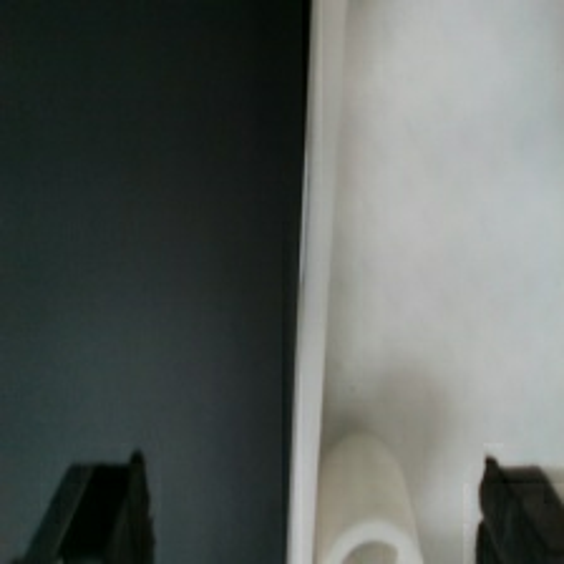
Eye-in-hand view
1. What's the depth to the spot at (64, 51), in inches?
4.8 inches
2. At what distance from the camera does the spot at (396, 119) appear, in inches?
4.8 inches
3. For this image, determine the depth of the spot at (449, 514). [inches]
5.8 inches
4. depth from camera for the spot at (167, 159)
[inches]
5.0 inches
5. Tell me the distance from the camera to the spot at (122, 303). [inches]
5.5 inches
6. What's the 3D distance the spot at (449, 514) to the spot at (389, 368), in inches?
1.6 inches
